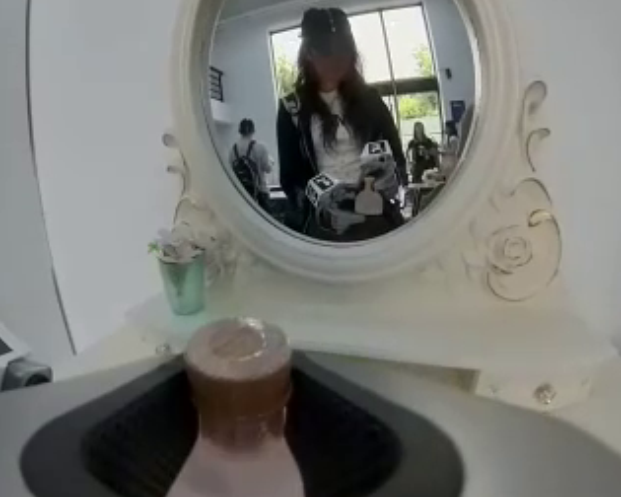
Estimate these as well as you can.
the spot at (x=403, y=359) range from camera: 366mm
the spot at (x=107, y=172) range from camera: 587mm
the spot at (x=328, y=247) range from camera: 484mm
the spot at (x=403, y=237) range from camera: 442mm
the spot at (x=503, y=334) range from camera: 383mm
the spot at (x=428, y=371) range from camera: 432mm
